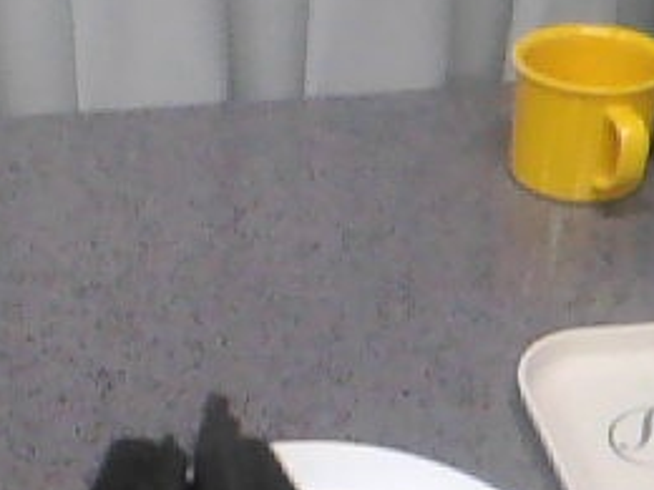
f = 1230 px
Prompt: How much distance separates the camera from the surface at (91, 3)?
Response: 67.7 cm.

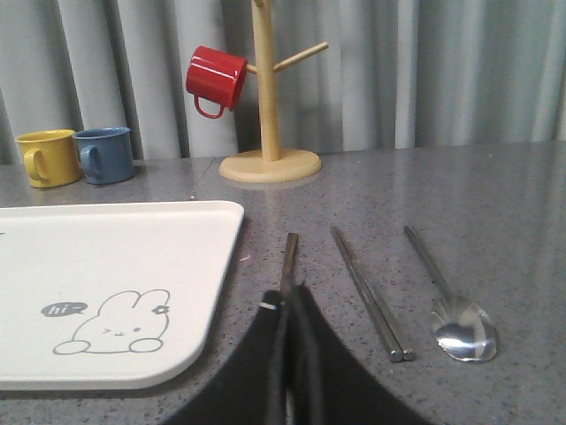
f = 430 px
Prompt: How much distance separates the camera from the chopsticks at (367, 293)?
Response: 30.7 cm.

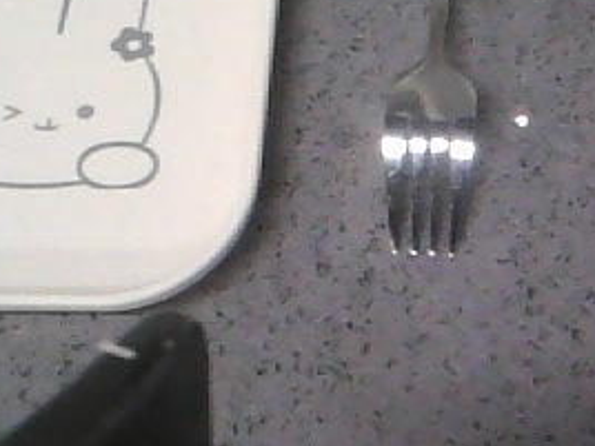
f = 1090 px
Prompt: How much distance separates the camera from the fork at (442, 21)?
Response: 30.4 cm.

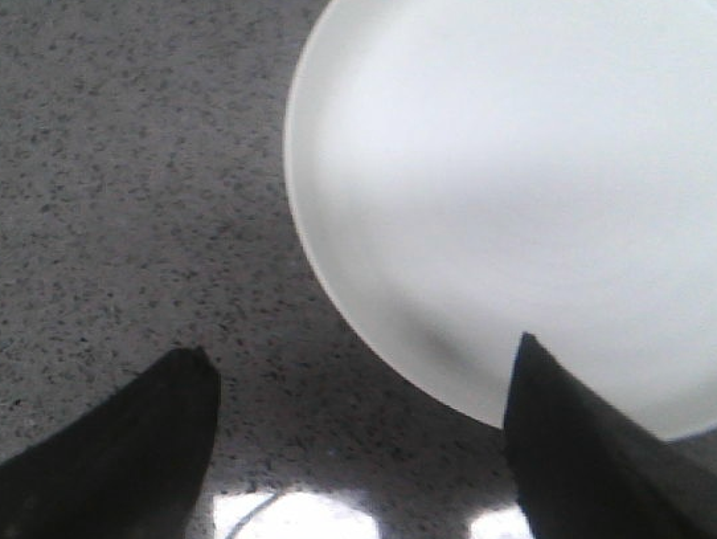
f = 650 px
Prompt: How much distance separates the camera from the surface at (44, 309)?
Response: 23.6 cm.

